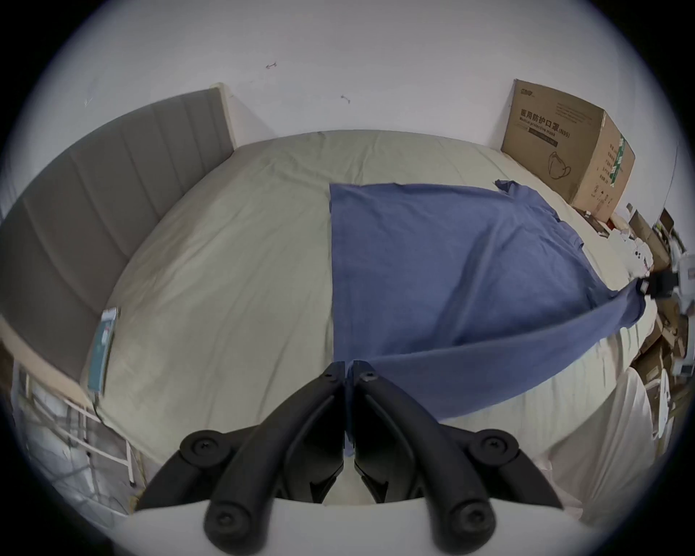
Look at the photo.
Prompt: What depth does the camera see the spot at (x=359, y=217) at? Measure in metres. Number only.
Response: 0.335

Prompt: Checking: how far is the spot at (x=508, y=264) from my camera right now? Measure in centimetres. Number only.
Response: 26.6

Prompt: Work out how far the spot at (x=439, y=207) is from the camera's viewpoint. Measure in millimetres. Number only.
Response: 357

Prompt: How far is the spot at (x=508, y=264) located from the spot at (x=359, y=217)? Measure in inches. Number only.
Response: 10.2

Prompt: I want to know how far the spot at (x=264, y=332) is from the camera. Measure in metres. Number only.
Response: 0.212

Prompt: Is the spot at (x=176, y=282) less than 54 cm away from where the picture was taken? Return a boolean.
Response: True

